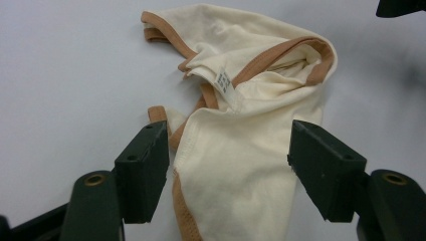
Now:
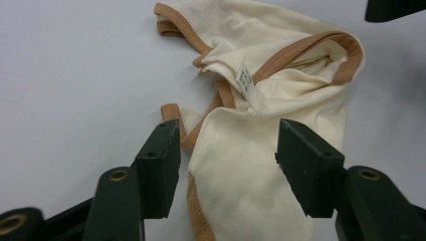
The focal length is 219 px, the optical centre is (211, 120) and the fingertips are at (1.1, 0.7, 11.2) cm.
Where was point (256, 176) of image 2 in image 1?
[235, 170]
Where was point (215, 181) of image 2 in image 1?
[198, 176]
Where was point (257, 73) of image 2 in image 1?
[238, 76]
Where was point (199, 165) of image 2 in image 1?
[183, 162]
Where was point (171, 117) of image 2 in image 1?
[157, 119]
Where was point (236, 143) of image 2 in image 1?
[218, 140]
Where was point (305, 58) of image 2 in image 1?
[284, 61]
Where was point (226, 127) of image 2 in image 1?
[208, 126]
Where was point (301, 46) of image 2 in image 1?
[279, 51]
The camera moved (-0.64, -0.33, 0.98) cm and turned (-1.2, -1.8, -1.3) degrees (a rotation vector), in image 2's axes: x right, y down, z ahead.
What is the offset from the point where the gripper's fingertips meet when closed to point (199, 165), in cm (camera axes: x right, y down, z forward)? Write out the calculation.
Match in image 1: (183, 162)
Lens distortion: small
Corrected for the turn = (183, 162) rotated by (1.2, 1.8, 1.3) degrees = (189, 157)
Parallax in x = 189 − 199 = -10 px
Pixels from centre = 189 − 211 = -22 px
Depth = (focal length × move right − pixels from centre × move ahead) / parallax = (219 × (-0.64) − (-22) × 0.98) / (-10) = (-140.16 − (-21.56)) / (-10) = -118.6 / (-10) = 11.9 cm
Right of the camera = (x − centre x) × depth / focal length = (199 − 211) × 11.9 / 219 = -0.7 cm
Down from the camera = (y − centre y) × depth / focal length = (165 − 120) × 11.9 / 219 = 2.4 cm
Offset = (right, down, depth) − fingertips = (-0.7, 2.4, 11.9) − (1.1, 0.7, 11.2) = (-1.8, 1.7, 0.7) cm
Would closing now pinch that exact spot? no
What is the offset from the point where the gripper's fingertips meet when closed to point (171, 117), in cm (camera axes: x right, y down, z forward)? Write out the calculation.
Match in image 1: (157, 119)
Lens distortion: small
Corrected for the turn = (157, 119) rotated by (1.2, 1.8, 1.3) degrees = (164, 113)
Parallax in x = 164 − 171 = -7 px, too small to triangulate
Depth ≈ 15.9 cm
Right of the camera = (x − centre x) × depth / focal length = (171 − 211) × 15.9 / 219 = -2.9 cm
Down from the camera = (y − centre y) × depth / focal length = (117 − 120) × 15.9 / 219 = -0.2 cm
Offset = (right, down, depth) − fingertips = (-2.9, -0.2, 15.9) − (1.1, 0.7, 11.2) = (-4.0, -0.9, 4.7) cm
Would closing now pinch that exact spot? no
